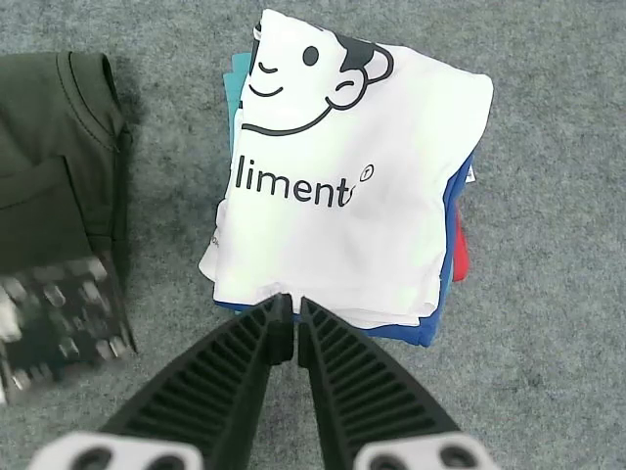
Of the spot at (66, 111) and the spot at (471, 32), which lies nearer to the camera?
Answer: the spot at (66, 111)
Can you tell how far the white cartoon-print shirt near (342, 177) is from the camera?
Answer: approximately 261 mm
Is the spot at (549, 272) nearer to the point the photo was taken from than the spot at (172, 278)? Return a boolean.
Answer: false
Let me check the distance from the white cartoon-print shirt near (342, 177) to the spot at (172, 278).
Answer: approximately 128 mm
What distance separates the spot at (195, 70) from the camera?
Answer: approximately 312 mm
Range to the spot at (337, 103)?
Answer: approximately 259 mm
